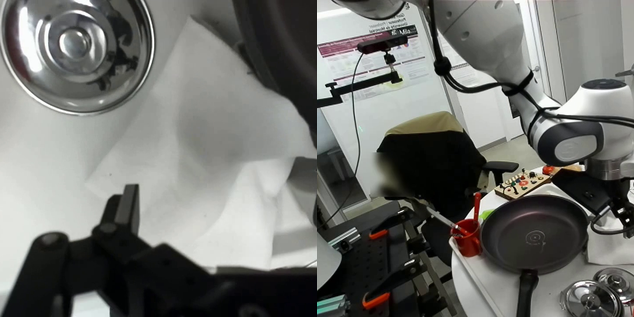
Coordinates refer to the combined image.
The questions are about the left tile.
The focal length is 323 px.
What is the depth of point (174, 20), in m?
0.20
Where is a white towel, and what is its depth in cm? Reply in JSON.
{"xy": [218, 128], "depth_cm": 21.8}
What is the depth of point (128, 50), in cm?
20.3
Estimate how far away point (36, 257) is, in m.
0.10
